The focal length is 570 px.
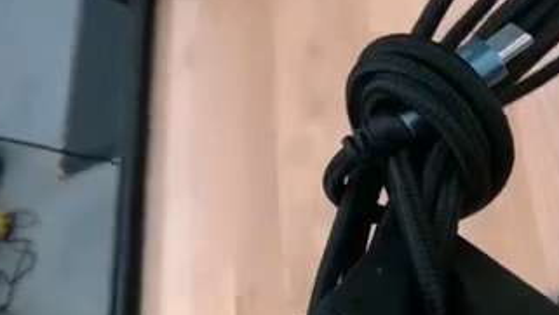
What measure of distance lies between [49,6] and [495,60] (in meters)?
3.115

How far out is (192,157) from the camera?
0.522 m

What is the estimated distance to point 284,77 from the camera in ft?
1.553

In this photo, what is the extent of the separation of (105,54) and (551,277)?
232.5cm

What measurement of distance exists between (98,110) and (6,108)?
816 millimetres

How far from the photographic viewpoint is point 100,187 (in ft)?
7.112

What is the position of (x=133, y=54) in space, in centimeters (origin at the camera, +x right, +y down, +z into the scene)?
(-14.6, -10.4, 60.6)

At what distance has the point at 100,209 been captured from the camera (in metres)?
2.123

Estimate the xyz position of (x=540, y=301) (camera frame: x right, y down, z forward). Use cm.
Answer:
(3.5, 1.9, 7.1)

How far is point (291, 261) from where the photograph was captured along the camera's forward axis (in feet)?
1.350

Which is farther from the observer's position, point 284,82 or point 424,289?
point 284,82

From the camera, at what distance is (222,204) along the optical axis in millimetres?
478

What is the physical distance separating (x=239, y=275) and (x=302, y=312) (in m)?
0.070

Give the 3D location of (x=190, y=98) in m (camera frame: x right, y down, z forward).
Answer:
(-0.081, -0.055, 0.550)

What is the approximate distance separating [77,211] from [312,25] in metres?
1.925

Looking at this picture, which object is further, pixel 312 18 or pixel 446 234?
pixel 312 18

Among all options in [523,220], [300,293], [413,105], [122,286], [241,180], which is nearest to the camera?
[413,105]

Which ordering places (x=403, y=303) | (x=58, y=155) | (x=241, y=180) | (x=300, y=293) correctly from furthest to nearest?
(x=58, y=155) → (x=241, y=180) → (x=300, y=293) → (x=403, y=303)

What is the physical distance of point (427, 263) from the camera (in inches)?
3.40

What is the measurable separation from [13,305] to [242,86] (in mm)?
2144

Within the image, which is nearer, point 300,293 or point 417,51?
point 417,51

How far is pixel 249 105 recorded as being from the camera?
1.611 feet

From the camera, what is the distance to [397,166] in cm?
10.3
